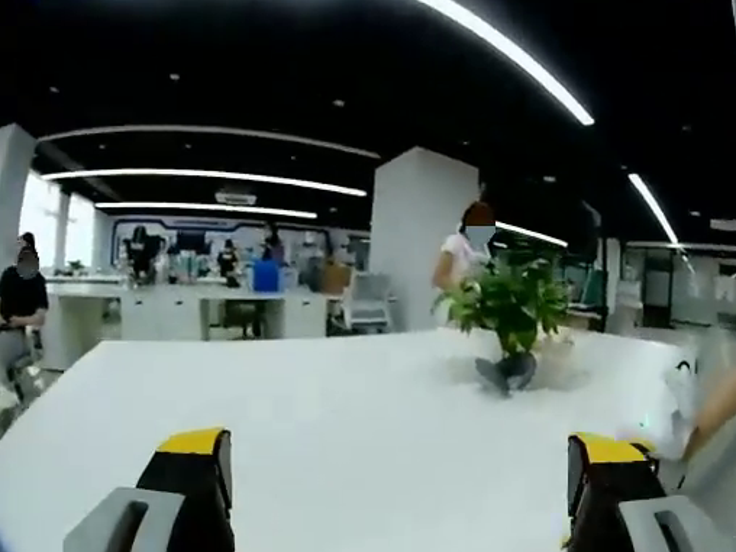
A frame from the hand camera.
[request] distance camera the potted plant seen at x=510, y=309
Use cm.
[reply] 71.7 centimetres.
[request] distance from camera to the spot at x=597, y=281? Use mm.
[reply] 1463 millimetres.
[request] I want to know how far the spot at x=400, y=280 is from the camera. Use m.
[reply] 3.497 metres.
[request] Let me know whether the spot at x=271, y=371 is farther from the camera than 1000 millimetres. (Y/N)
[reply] N.
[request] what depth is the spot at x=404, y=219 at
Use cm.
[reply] 344.9 centimetres.
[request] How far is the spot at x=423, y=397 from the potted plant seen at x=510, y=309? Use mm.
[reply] 314 millimetres.
